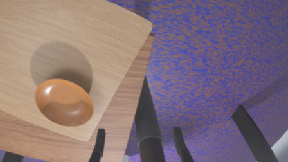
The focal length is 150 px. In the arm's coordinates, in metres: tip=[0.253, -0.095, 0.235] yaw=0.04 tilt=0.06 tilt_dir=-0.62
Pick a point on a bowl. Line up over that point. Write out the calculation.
Bowl: at (64, 103)
Where the gripper would land: (129, 53)
Gap right in the picture ≈ -0.182 m
Gap up in the picture ≈ -0.134 m
Picture right, in the arm's axes = (cos(yaw), sin(yaw)) = (cos(0.04), sin(0.04)) = (0.999, 0.040)
Picture up, in the arm's axes = (-sin(yaw), cos(yaw)) = (-0.040, 0.999)
Move = gap right × picture right + gap up × picture up = -0.182 × (0.999, 0.040) + (-0.134) × (-0.040, 0.999) = (-0.176, -0.141) m
Goal = tip + move = (0.253, -0.095) + (-0.176, -0.141) = (0.077, -0.236) m
Length of the move = √((-0.176)² + (-0.141)²) = 0.226 m
Lined up before moving (within 0.02 m)? 0.226 ≥ 0.02, so no
